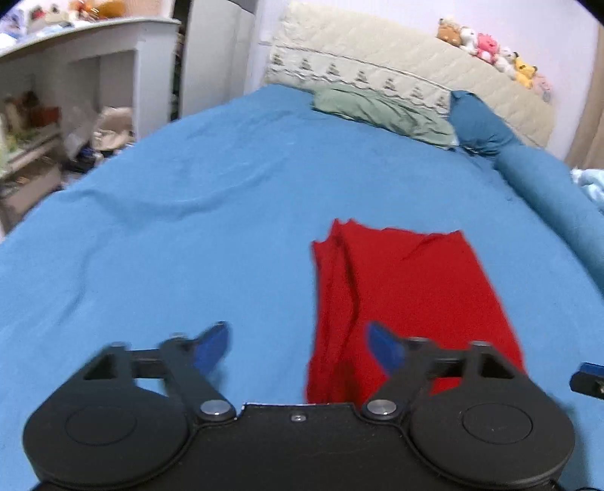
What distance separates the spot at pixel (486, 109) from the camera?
That's 108.1 centimeters.

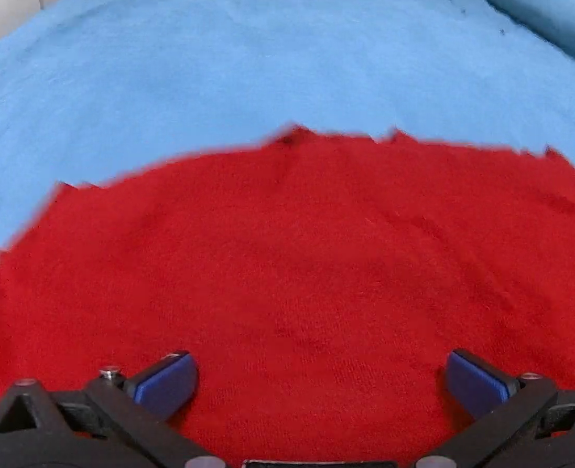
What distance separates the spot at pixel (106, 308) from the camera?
That's 16.3 centimeters.

